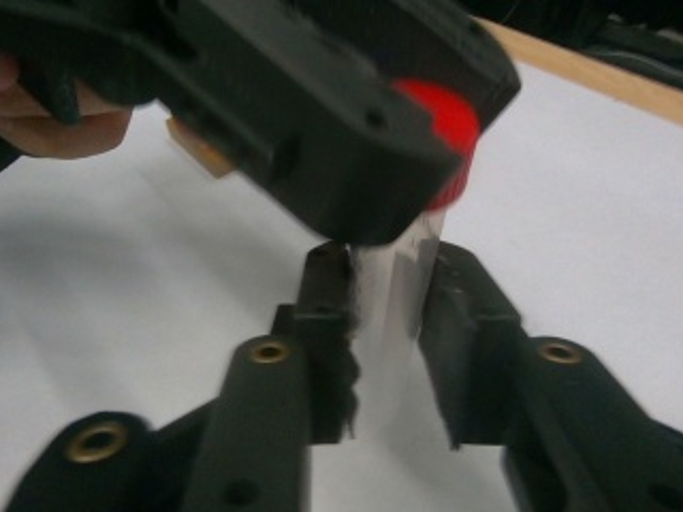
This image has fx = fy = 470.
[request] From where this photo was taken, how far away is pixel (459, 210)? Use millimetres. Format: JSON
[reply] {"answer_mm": 301}
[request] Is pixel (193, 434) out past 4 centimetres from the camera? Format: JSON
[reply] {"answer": true}
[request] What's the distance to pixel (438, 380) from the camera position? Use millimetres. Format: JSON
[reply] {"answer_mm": 86}
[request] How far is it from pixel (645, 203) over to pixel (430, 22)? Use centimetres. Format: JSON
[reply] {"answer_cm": 30.0}
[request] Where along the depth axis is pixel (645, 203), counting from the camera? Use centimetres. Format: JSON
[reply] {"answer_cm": 30.3}
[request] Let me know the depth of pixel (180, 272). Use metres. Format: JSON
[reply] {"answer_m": 0.266}
